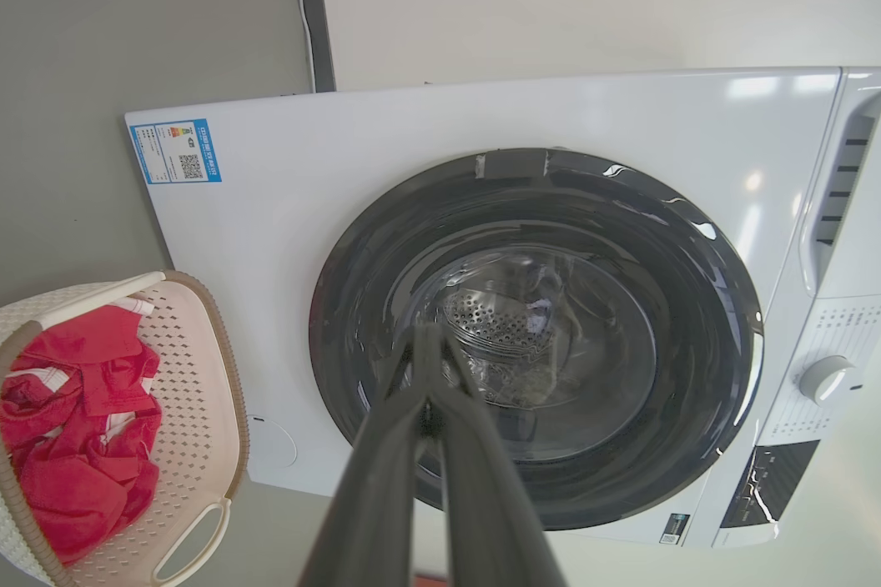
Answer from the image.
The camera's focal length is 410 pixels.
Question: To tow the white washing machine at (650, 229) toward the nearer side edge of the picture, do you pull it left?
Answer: no

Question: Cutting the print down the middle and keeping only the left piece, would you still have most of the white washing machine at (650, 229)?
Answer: no

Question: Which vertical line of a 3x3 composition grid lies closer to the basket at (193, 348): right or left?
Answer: left

